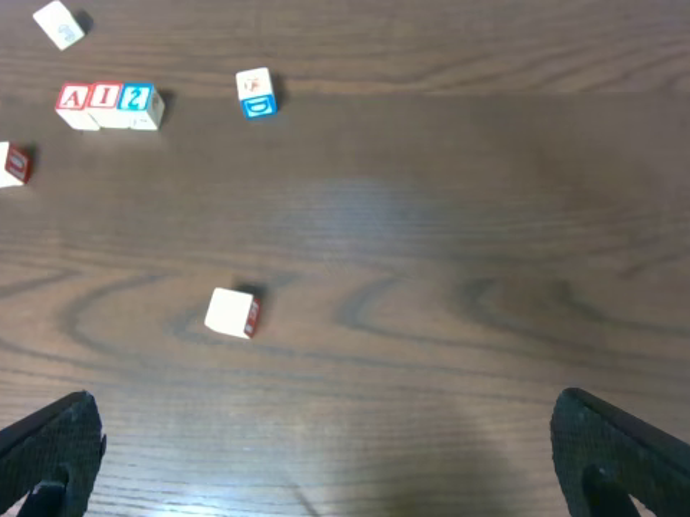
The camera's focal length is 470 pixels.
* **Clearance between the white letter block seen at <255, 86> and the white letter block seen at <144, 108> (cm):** 7.5 cm
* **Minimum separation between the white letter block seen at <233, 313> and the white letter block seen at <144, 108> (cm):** 18.5 cm
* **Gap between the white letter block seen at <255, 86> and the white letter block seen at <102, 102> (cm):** 10.7 cm
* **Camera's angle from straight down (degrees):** 19 degrees
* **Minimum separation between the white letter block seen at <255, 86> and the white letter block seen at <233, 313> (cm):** 17.1 cm
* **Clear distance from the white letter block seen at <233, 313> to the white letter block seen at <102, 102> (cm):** 20.0 cm
